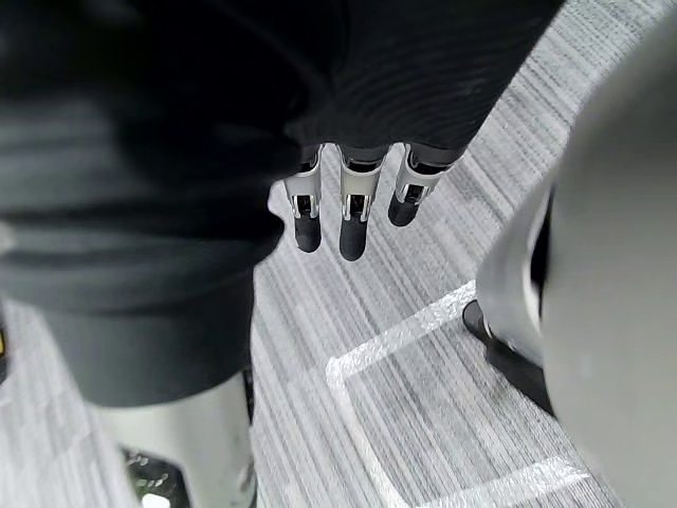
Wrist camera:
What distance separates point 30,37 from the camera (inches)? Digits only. 1.3
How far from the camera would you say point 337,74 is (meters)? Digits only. 0.059
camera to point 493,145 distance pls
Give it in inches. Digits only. 19.8
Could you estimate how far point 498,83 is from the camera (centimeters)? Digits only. 7.1
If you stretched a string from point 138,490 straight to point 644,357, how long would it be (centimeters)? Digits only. 11.2
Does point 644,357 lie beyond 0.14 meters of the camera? No.
